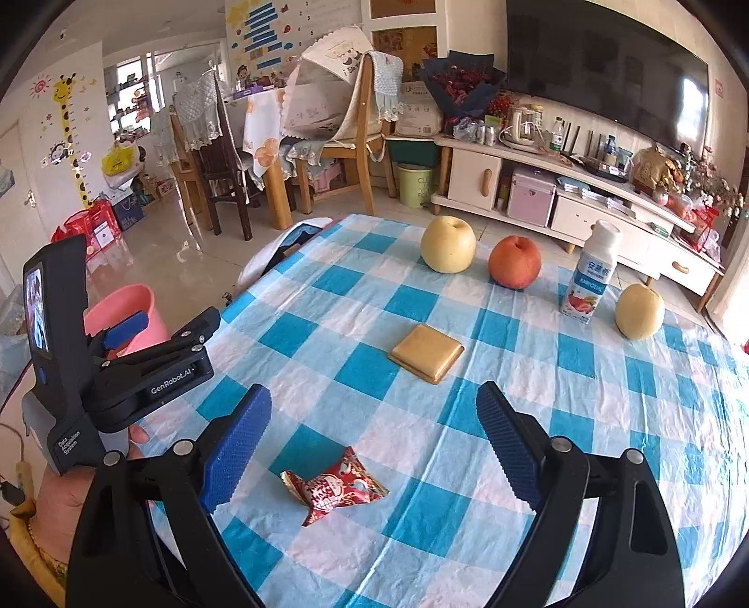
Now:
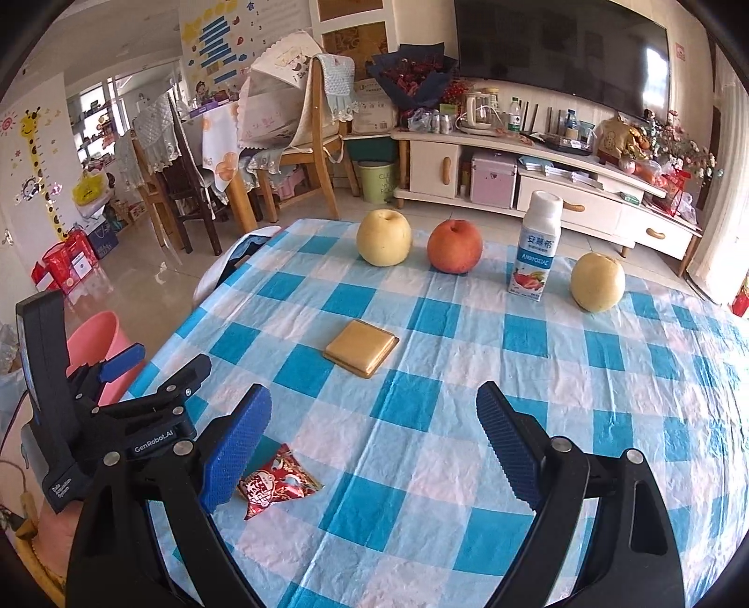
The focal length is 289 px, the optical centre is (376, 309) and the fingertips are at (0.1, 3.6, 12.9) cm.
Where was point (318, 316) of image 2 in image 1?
[380, 316]
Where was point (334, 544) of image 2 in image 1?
[397, 550]
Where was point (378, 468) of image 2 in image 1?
[445, 474]
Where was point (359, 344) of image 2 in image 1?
[427, 349]
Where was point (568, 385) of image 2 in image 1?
[610, 405]
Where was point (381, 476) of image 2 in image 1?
[447, 483]
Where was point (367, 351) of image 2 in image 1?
[435, 357]
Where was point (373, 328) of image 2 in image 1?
[440, 334]
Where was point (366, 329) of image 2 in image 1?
[433, 334]
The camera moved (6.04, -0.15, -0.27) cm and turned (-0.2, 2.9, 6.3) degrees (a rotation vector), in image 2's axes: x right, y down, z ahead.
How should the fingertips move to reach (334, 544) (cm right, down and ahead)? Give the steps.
Match in image 1: (397, 550)
Lens distortion: too large to triangulate
Depth by eye: about 16.7 cm
Right of the camera: about -3.2 cm
Down from the camera: about 18.2 cm
From the fingertips = (right, down, depth) - fingertips = (-3.2, 18.2, 16.7) - (0.1, 3.6, 12.9) = (-3.3, 14.6, 3.8) cm
Would the fingertips close on that exact spot? no
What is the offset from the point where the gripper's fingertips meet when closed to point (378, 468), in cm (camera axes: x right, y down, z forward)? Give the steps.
Match in image 1: (445, 474)
Lens distortion: too large to triangulate
Depth by eye: about 21.5 cm
Right of the camera: about 0.2 cm
Down from the camera: about 13.2 cm
From the fingertips = (right, down, depth) - fingertips = (0.2, 13.2, 21.5) - (0.1, 3.6, 12.9) = (0.1, 9.6, 8.6) cm
Would the fingertips close on that exact spot? no
